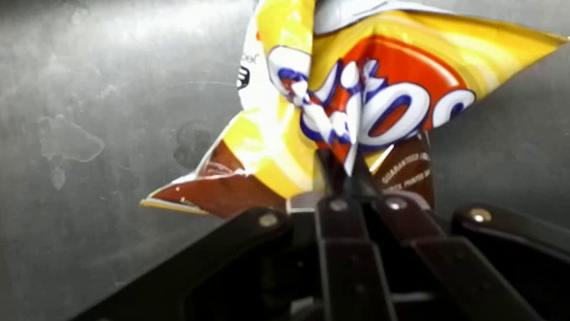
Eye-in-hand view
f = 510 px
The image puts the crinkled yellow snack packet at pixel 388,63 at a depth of 6 in.
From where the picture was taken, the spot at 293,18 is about 6 in away.
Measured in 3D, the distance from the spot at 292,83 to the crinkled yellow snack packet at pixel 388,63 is 1 in.
